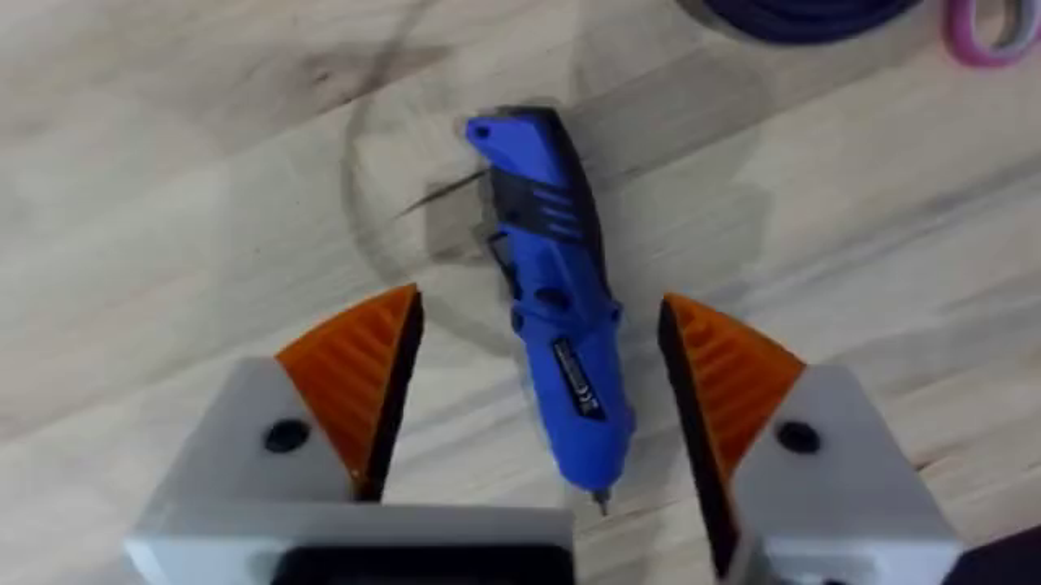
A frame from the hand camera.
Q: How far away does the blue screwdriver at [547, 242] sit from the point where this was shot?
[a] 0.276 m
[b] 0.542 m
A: a
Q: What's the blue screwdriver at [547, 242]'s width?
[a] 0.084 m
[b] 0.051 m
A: b
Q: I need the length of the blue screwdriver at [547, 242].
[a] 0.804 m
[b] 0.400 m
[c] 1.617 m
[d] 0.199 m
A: d
